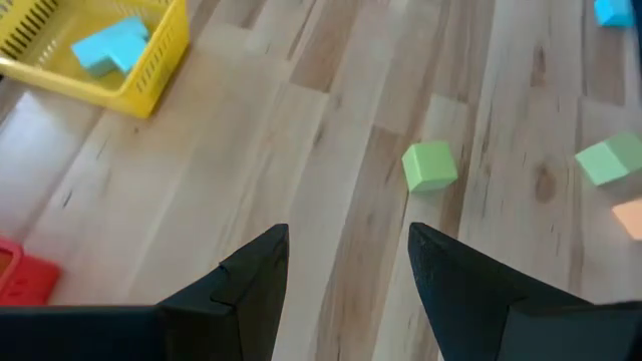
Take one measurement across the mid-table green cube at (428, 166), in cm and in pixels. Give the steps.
Real size ≈ 3.8 cm
Edge pixels: (404, 171), (454, 161)
Size in the image = sqrt((454 - 404)^2 + (171 - 161)^2) = 51 px
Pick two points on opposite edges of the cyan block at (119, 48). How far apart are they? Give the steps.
Real size ≈ 5.6 cm
Edge pixels: (83, 66), (146, 36)
Size in the image = sqrt((146 - 83)^2 + (66 - 36)^2) = 70 px
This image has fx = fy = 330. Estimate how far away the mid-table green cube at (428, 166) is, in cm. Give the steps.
Depth = focal length * real size / size in the image = 330 * 3.8 / 51 = 24.6 cm
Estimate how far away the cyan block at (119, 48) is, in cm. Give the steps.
Depth = focal length * real size / size in the image = 330 * 5.6 / 70 = 26.4 cm
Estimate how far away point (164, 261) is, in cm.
23.7
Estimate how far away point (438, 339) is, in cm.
8.6
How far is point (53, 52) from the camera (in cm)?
28.9
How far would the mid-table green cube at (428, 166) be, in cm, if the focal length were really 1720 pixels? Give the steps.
Depth = focal length * real size / size in the image = 1720 * 3.8 / 51 = 128.2 cm
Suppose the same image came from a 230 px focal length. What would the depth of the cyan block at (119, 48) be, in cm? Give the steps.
Depth = focal length * real size / size in the image = 230 * 5.6 / 70 = 18.4 cm
